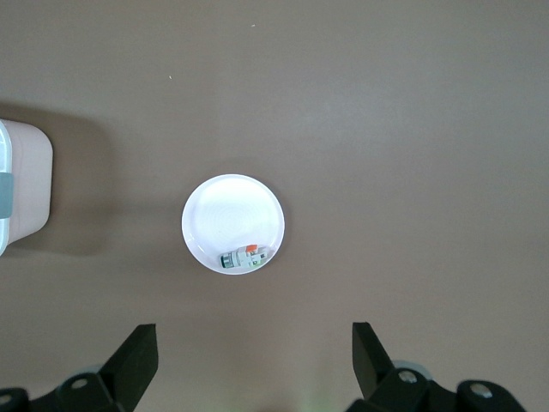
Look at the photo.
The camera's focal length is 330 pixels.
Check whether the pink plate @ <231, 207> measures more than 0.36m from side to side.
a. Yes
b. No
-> b. No
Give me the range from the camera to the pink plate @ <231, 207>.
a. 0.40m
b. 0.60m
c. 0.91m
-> b. 0.60m
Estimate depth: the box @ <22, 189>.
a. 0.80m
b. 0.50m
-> b. 0.50m
